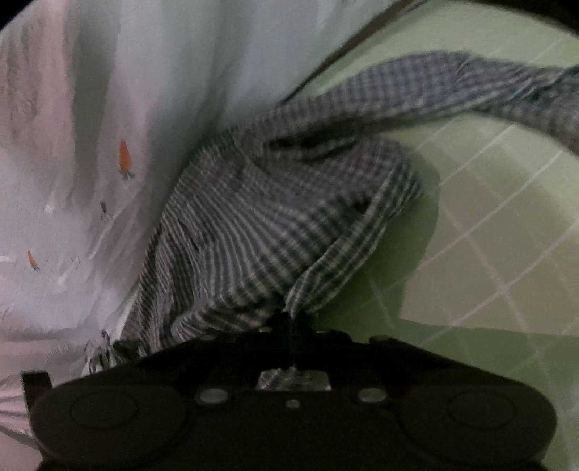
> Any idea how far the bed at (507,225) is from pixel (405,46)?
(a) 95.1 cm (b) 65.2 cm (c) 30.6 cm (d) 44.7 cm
c
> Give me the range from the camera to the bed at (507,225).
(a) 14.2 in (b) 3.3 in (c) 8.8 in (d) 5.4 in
d
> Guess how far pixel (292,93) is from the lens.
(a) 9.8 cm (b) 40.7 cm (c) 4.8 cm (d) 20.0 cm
b
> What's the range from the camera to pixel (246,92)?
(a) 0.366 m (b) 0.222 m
a
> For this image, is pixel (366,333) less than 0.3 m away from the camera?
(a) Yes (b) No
a
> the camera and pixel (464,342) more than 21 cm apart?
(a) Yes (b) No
b
